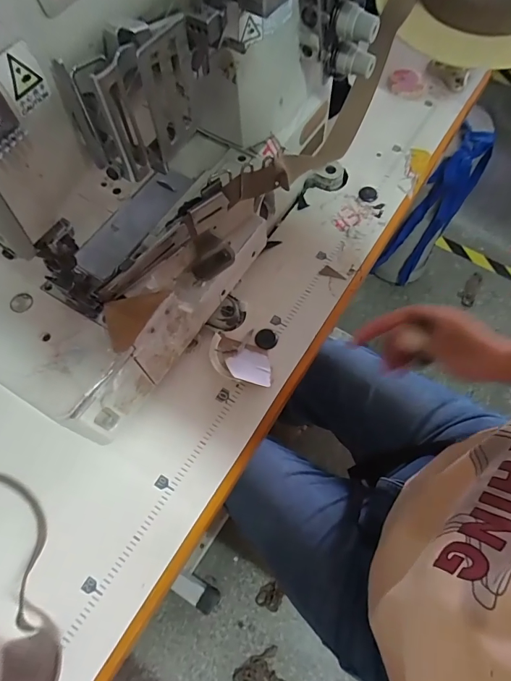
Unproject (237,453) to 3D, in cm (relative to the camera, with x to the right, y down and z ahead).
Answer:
(-1.6, 11.2, 39.2)

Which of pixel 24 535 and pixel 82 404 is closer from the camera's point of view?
pixel 82 404

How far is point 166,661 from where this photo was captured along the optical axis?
0.932 meters

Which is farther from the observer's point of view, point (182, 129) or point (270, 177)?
point (270, 177)

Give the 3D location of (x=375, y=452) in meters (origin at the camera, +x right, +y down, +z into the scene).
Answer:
(0.182, 0.172, 0.594)

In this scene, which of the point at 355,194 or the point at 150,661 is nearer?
the point at 355,194

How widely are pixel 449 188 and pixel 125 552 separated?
1.106 meters

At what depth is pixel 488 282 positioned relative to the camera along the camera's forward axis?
1.431 m

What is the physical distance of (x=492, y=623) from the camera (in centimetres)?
19.0

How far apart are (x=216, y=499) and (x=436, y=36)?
0.609 metres

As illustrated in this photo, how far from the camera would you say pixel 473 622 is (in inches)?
7.79

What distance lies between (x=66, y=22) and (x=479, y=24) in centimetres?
55.6

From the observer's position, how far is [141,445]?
1.268 ft

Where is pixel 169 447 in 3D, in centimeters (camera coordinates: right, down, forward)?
(-8.2, 10.4, 38.8)

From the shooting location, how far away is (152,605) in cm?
33.9

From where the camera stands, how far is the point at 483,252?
1524 millimetres

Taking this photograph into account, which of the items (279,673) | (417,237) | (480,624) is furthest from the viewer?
(417,237)

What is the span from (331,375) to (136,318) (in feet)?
1.340

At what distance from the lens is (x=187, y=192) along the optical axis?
39.7cm

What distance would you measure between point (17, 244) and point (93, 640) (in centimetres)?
30.8

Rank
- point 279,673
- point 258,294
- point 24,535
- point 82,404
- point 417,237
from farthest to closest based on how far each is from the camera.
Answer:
point 417,237, point 279,673, point 258,294, point 24,535, point 82,404

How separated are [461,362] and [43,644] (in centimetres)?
44.0

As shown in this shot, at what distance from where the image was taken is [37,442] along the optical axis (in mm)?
393
